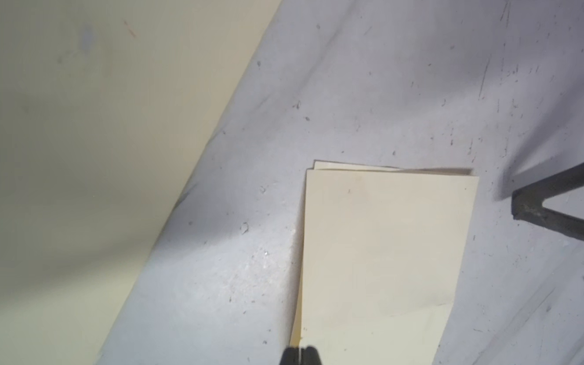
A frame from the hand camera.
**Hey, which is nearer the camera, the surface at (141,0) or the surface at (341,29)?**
surface at (141,0)

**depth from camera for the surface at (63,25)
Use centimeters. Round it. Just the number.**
9

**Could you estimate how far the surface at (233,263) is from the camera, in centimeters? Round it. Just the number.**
13

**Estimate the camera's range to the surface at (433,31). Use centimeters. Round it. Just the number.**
14

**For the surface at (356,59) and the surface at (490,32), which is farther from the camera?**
surface at (490,32)

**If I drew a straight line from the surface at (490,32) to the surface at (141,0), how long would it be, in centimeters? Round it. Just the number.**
16

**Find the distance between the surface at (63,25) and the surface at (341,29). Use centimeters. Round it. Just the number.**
9

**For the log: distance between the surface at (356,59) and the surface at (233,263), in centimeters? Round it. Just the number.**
10

